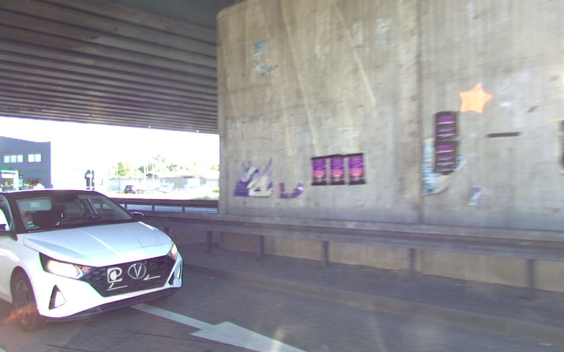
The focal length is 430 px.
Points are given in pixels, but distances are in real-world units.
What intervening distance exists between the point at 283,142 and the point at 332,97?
3.90 feet

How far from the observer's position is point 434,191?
19.3 feet

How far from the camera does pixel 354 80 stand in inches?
264

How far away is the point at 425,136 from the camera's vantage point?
5965mm

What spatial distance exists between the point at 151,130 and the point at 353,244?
23.2 meters

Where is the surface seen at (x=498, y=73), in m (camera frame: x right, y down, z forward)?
(2.65, -1.22, 5.39)

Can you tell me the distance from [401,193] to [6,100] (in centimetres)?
1774

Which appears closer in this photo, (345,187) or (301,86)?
(345,187)

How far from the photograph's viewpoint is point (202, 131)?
28614 mm

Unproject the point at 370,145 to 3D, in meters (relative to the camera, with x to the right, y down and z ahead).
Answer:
(1.33, -0.44, 6.52)

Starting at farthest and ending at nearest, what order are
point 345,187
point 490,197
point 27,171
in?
point 27,171, point 345,187, point 490,197

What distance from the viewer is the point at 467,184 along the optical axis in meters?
5.66

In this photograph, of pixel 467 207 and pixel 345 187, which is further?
pixel 345 187

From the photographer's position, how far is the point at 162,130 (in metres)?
27.7

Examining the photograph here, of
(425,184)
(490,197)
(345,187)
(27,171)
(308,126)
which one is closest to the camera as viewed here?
(490,197)

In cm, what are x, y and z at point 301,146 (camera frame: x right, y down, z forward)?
(33, -48, 732)

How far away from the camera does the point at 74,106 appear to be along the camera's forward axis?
760 inches

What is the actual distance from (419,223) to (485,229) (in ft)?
2.37

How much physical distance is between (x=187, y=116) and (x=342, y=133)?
16803 mm

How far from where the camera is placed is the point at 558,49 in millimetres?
5076

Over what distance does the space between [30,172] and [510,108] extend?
2629 inches

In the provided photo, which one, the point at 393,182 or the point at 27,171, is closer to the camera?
the point at 393,182

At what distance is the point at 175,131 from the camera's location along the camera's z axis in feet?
92.6
